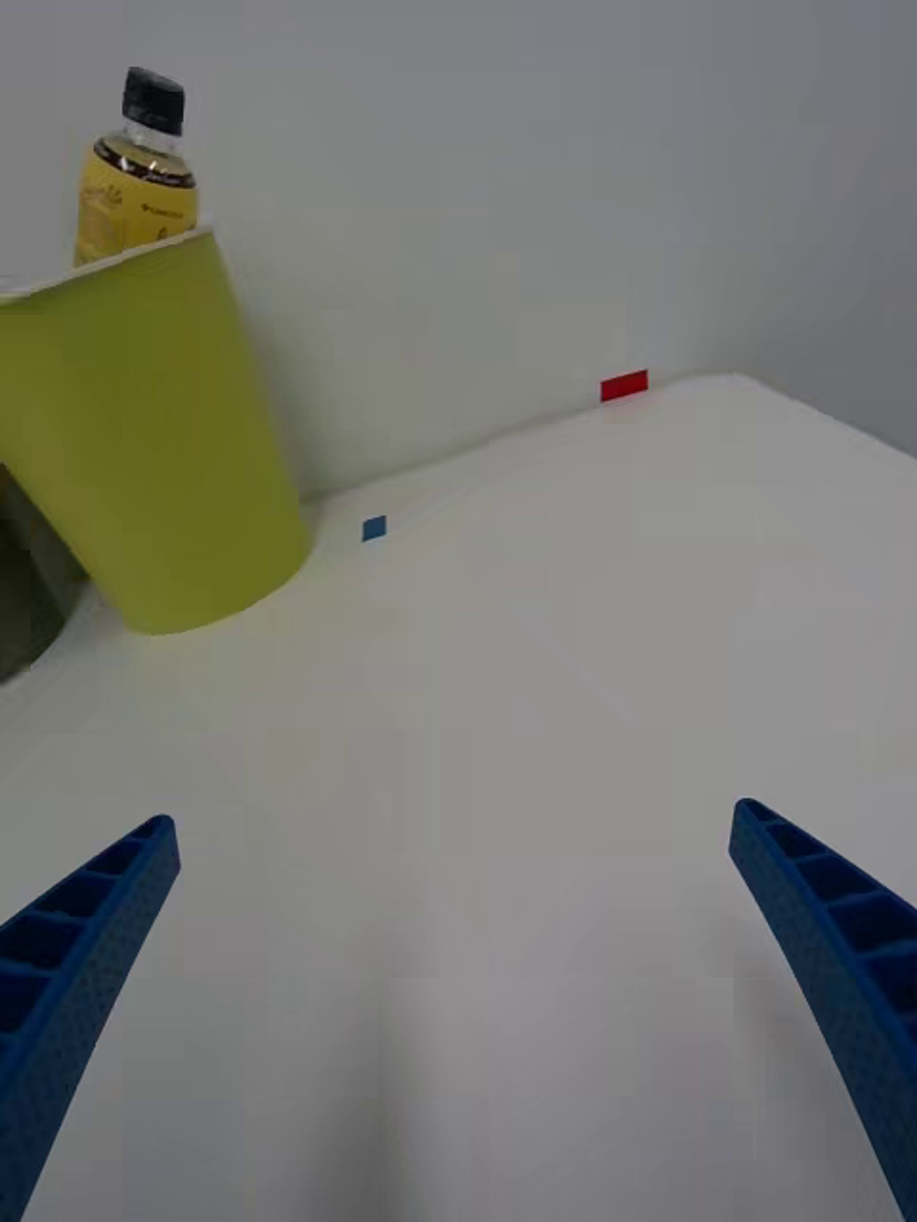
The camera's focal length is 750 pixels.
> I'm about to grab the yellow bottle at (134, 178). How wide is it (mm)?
55
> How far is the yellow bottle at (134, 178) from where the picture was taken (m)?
0.413
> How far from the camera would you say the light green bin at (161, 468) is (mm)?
470
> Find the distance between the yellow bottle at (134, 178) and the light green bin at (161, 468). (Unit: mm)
162
